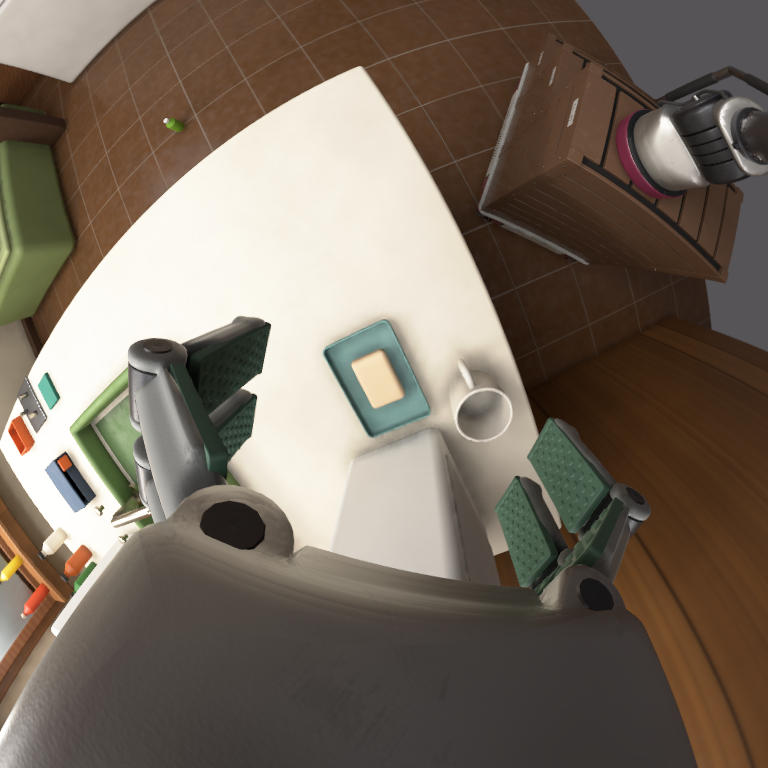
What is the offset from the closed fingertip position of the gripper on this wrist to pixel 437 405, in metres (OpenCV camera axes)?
(0.088, 0.020, 0.444)

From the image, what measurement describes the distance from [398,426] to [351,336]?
17.5cm

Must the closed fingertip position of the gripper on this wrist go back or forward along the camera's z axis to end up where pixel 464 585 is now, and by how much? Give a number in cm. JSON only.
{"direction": "back", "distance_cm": 8.6}

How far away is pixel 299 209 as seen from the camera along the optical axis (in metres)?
0.465

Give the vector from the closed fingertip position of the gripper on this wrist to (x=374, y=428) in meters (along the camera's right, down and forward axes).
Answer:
(-0.022, 0.062, 0.463)

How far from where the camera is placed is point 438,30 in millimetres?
875

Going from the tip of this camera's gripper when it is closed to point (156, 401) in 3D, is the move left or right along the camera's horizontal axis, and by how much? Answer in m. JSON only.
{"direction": "left", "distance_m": 0.052}

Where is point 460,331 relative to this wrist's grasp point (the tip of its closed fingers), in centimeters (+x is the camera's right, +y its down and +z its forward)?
(11.9, -10.2, 39.5)

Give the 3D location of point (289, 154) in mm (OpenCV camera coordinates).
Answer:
(-152, -368, 431)

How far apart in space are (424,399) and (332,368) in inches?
6.32

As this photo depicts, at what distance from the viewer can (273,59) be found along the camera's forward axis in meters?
0.955

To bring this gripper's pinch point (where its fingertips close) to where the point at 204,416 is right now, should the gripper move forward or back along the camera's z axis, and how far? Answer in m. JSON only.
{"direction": "back", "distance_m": 0.074}

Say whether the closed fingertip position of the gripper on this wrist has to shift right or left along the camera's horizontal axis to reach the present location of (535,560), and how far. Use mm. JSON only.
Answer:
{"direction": "right", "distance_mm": 48}

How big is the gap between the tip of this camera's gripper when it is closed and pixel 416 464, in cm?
37.7

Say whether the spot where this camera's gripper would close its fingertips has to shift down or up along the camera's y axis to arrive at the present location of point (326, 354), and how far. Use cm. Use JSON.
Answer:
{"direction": "up", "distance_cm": 6.6}

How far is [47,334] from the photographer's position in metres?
1.506

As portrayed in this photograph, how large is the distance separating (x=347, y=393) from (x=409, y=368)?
0.377 ft

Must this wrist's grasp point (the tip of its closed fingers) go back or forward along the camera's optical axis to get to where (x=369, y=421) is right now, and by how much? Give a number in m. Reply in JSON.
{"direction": "forward", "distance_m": 0.459}

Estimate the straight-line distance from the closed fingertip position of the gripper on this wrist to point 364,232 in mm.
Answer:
430

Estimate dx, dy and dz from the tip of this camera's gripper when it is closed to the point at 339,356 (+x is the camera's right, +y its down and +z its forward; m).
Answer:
(-0.079, -0.063, 0.419)
